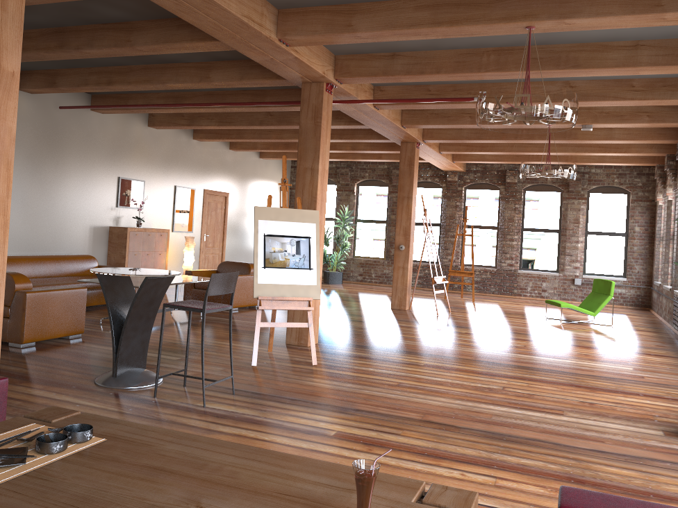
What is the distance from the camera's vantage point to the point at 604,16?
4639 millimetres

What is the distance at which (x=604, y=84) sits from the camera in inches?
289

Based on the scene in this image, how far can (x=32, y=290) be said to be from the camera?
631 cm

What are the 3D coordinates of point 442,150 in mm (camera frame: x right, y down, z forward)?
(2121, -2122, 12464)

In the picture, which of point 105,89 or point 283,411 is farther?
point 105,89

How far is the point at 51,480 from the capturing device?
1.88 meters

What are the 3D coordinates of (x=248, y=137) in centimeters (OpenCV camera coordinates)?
(-184, -237, 1242)

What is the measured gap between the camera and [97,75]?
825cm

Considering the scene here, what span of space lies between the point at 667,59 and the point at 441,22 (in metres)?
2.39

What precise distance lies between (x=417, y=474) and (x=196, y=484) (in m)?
1.94

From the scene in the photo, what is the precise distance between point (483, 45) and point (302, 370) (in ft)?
12.5

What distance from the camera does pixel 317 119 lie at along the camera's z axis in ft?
23.3

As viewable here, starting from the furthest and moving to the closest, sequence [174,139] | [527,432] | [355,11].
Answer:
[174,139]
[355,11]
[527,432]

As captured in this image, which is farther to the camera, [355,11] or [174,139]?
[174,139]

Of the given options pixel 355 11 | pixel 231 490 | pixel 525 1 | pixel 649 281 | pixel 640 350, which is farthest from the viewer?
pixel 649 281

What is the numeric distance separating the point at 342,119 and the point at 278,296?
4762 millimetres

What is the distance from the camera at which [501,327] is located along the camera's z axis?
387 inches

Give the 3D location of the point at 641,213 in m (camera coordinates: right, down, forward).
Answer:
(7.02, -0.95, 14.21)

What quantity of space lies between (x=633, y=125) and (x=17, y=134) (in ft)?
29.1

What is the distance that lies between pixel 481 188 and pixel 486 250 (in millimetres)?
1583

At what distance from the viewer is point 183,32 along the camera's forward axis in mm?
6012

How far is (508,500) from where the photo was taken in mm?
3271
